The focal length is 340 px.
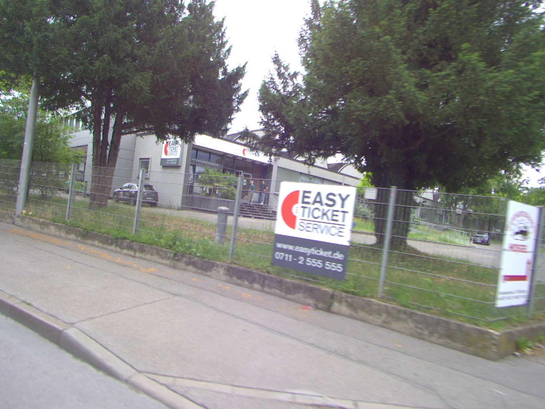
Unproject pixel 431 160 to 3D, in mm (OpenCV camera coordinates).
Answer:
(4512, -1207, 9863)

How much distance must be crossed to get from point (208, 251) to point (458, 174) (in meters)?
6.01

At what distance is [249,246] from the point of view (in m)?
6.90

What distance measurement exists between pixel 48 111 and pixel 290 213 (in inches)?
442

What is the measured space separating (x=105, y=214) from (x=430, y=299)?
7.86 m

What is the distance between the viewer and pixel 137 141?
27627 mm

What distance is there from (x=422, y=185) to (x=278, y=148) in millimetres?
4163

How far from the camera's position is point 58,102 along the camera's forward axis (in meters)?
11.2

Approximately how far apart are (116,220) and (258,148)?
458 centimetres

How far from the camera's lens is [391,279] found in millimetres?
5609

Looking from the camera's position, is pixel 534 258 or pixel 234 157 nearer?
pixel 534 258

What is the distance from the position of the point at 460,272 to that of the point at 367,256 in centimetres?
198

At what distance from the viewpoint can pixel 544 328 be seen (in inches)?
182

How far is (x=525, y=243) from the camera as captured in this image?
14.8 feet

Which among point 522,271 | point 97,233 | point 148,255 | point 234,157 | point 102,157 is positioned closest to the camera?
point 522,271

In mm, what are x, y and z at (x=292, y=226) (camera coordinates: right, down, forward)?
(309, 332, 5288)

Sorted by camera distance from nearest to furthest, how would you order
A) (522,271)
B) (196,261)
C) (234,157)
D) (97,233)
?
(522,271) < (196,261) < (97,233) < (234,157)

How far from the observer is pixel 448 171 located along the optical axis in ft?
27.5

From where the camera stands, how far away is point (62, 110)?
13.0 m

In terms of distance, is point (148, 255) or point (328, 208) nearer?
point (328, 208)

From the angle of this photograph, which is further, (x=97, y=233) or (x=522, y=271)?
(x=97, y=233)

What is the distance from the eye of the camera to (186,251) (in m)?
6.07

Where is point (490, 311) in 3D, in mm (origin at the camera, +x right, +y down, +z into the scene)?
(2837, 1350, 4509)
